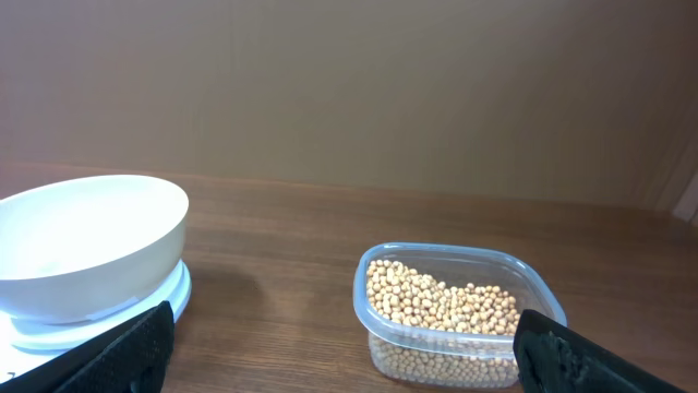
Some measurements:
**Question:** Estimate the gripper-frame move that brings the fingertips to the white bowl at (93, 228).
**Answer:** 26.2 cm left, then 11.0 cm down, then 24.2 cm forward

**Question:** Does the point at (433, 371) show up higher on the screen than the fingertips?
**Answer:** no

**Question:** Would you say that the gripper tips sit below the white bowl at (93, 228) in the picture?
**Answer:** yes

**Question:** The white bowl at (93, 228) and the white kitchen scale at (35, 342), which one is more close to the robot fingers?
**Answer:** the white kitchen scale

